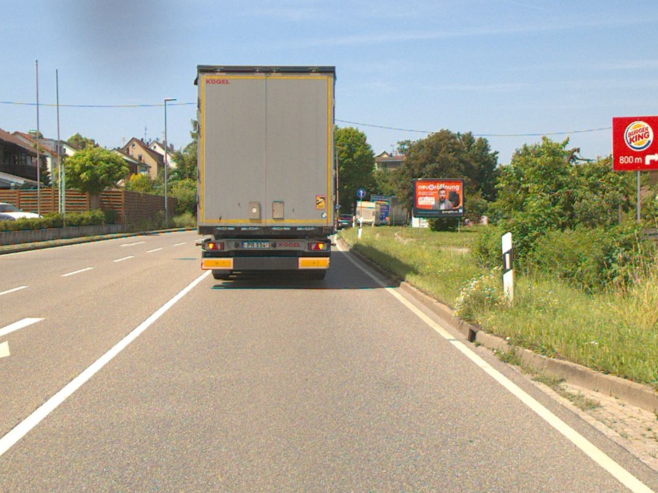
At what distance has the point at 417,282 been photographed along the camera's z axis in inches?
719

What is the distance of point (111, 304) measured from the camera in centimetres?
1580

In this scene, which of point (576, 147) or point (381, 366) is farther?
point (576, 147)

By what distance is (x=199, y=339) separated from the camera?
464 inches

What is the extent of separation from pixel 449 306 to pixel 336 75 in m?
5.50

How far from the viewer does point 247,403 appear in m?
7.99

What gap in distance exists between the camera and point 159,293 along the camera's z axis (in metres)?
17.7

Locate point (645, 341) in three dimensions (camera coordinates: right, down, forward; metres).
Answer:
(3.05, 0.87, 9.94)

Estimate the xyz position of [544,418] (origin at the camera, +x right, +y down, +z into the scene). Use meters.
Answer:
(1.60, 1.22, 7.64)

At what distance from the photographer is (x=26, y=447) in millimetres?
6457

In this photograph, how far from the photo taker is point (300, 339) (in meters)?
12.0

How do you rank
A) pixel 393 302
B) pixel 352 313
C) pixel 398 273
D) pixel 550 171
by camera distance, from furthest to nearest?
pixel 550 171
pixel 398 273
pixel 393 302
pixel 352 313

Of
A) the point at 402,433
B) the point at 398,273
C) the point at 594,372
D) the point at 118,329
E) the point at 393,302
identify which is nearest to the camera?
the point at 402,433

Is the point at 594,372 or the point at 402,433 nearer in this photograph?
the point at 402,433

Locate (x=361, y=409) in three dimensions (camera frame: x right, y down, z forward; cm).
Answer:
(25, 120, 790)

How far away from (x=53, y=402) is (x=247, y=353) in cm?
312

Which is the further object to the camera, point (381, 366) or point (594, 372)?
point (381, 366)

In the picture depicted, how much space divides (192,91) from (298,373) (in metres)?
9.71

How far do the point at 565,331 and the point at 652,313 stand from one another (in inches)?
46.7

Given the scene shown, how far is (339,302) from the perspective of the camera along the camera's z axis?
1657cm

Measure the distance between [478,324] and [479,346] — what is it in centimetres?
81

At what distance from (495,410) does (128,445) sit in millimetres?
2841

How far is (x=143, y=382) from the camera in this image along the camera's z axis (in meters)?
8.88
